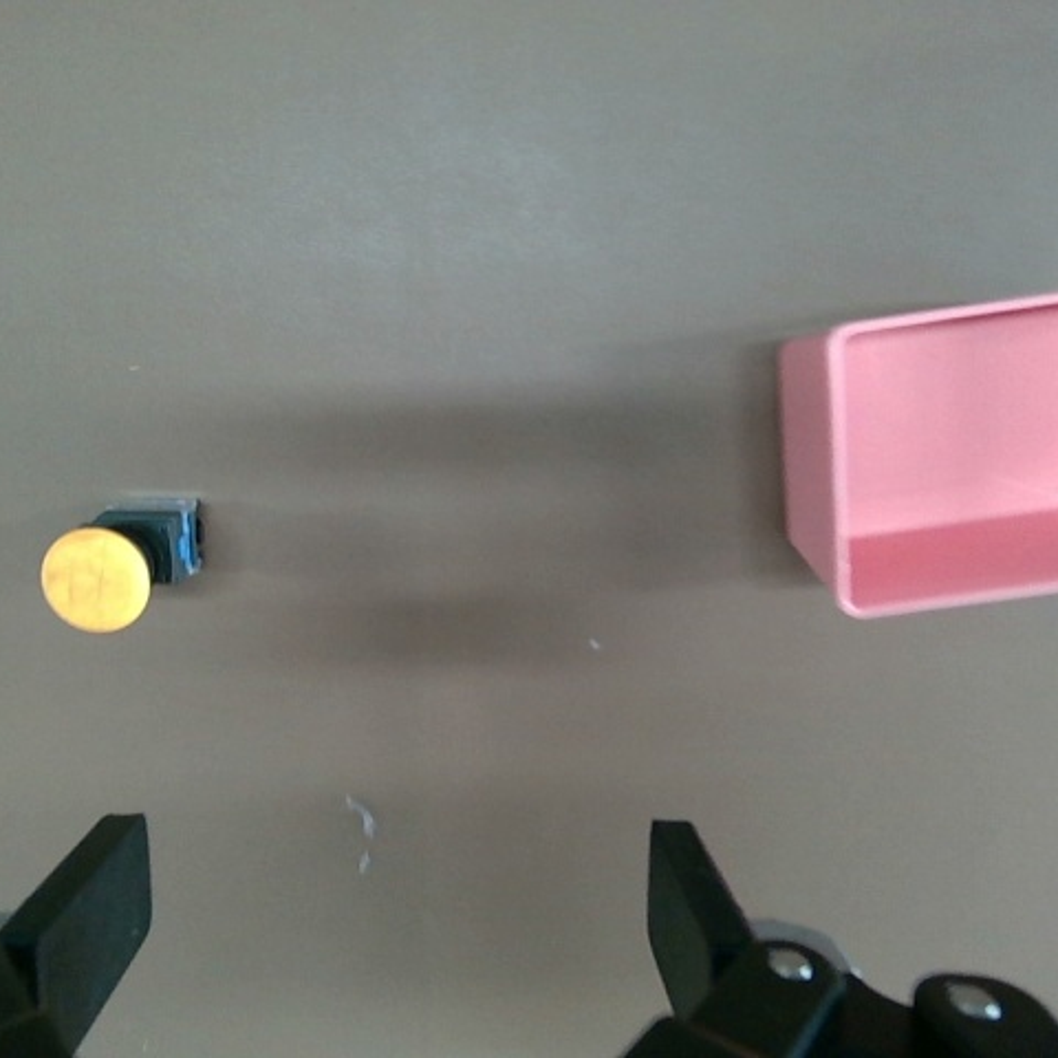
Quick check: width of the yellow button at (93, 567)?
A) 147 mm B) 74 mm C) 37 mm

C) 37 mm

